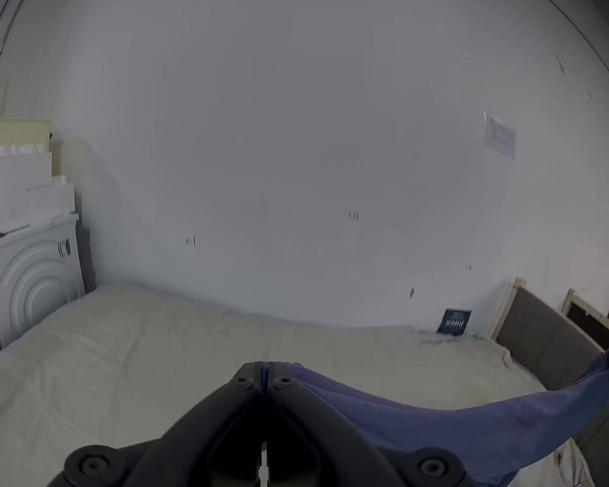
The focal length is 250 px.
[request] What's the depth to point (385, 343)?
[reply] 91.3 cm.
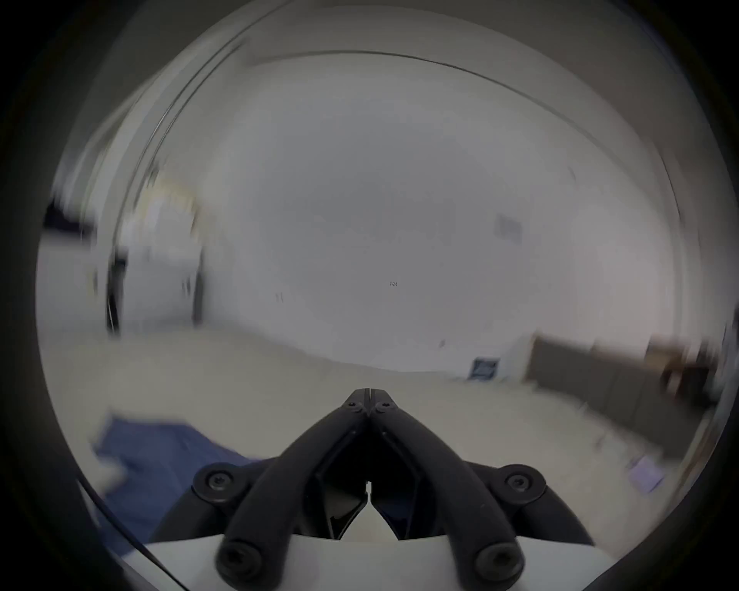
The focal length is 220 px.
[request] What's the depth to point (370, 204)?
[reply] 121.3 cm.
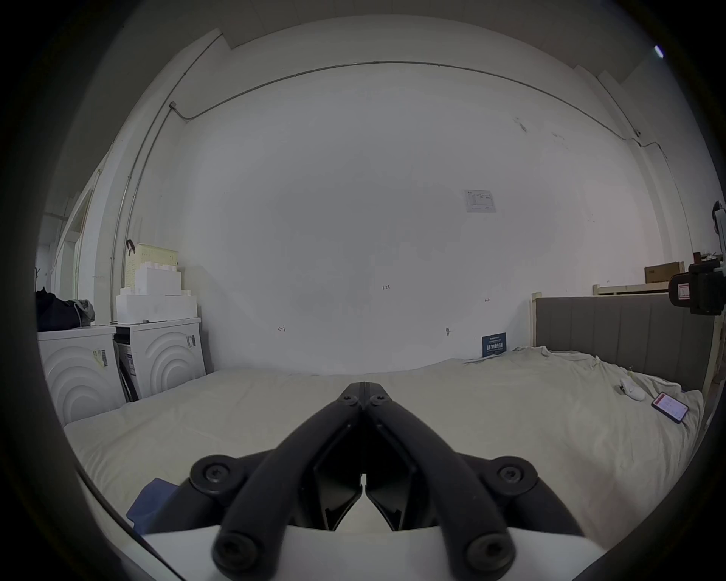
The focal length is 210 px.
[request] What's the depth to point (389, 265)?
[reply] 121.0 cm.
